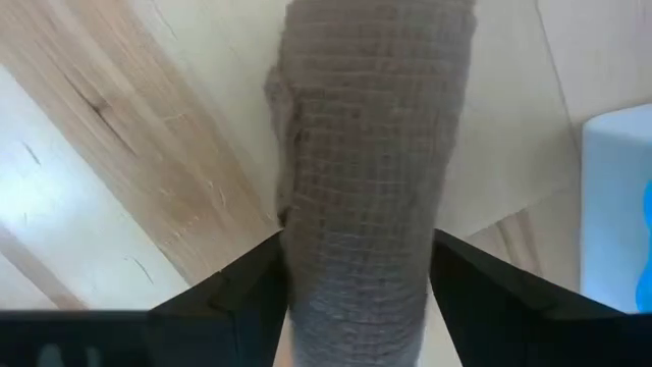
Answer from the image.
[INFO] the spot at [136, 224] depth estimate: 9.6 centimeters
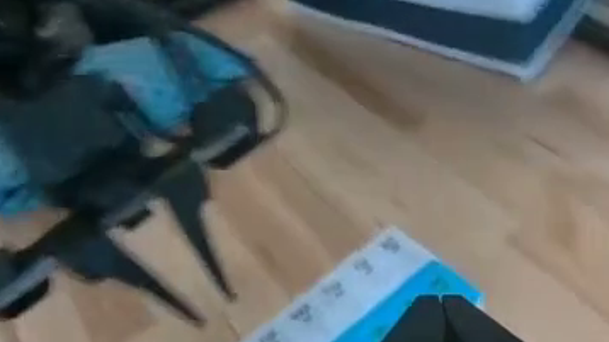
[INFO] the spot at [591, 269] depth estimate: 37.5 centimeters
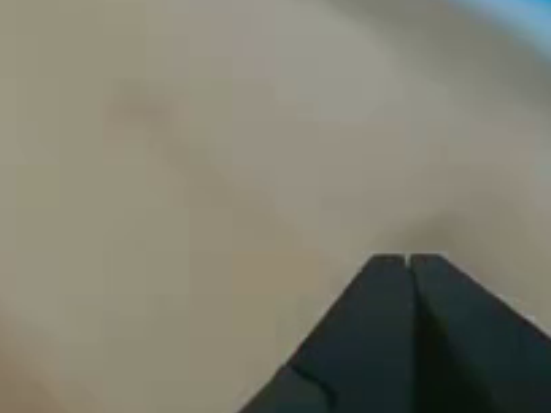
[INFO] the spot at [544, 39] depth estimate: 17.4 centimeters
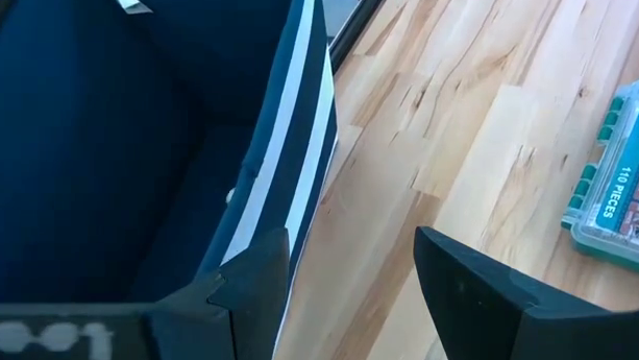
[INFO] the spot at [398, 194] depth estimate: 36.6 centimeters
